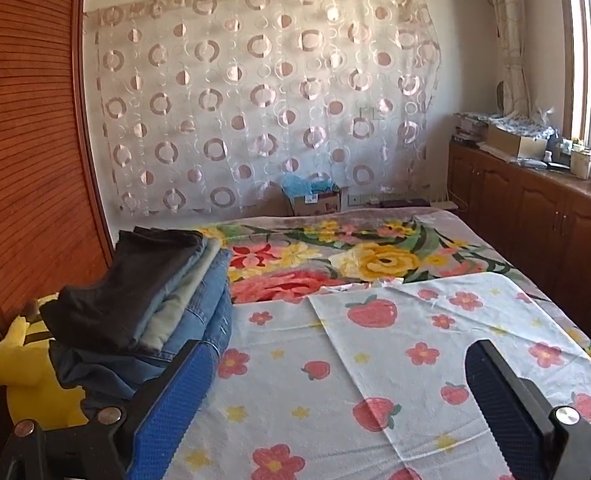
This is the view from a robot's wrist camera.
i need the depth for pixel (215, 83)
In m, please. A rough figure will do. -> 1.9
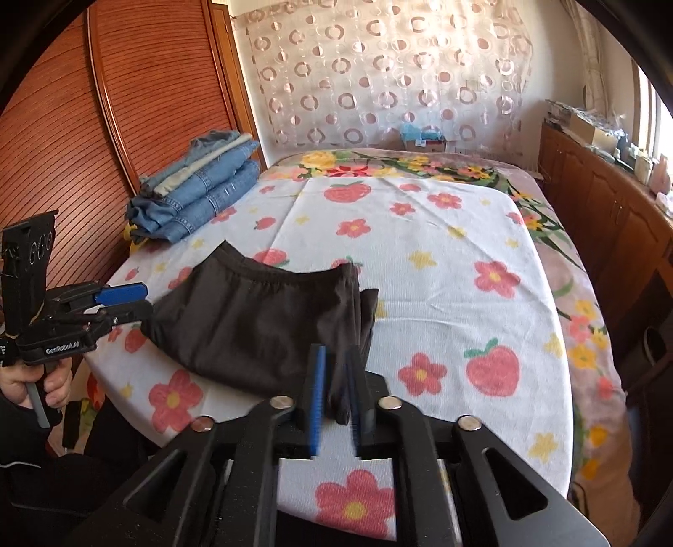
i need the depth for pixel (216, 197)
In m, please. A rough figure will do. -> 0.4
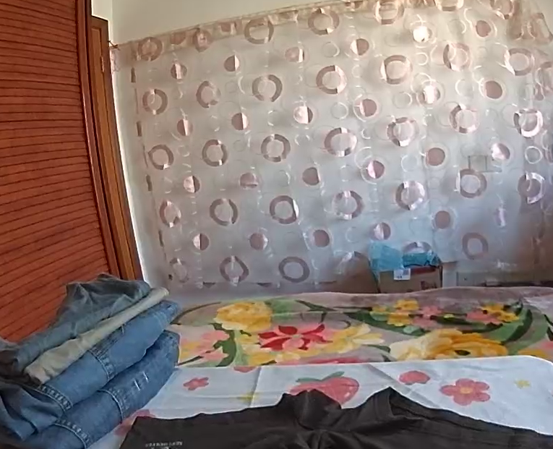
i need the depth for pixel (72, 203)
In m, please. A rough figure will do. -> 1.4
